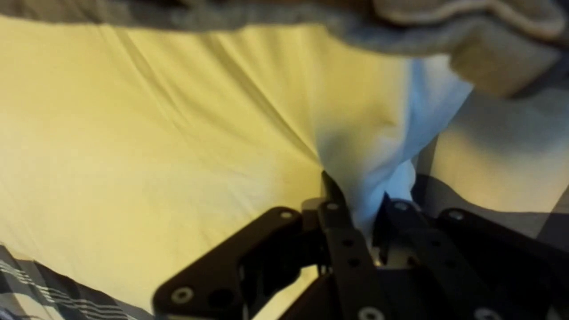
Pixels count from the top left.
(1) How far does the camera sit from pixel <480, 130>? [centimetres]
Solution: Close to 17.3 centimetres.
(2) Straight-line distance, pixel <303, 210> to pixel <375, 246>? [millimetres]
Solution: Best guess: 36 millimetres.
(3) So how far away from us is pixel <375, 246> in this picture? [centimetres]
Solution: About 14.2 centimetres.
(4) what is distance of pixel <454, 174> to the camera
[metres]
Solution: About 0.191 metres.
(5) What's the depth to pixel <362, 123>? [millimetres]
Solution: The camera is 125 millimetres from pixel <362, 123>.
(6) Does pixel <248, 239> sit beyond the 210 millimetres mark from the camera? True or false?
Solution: False
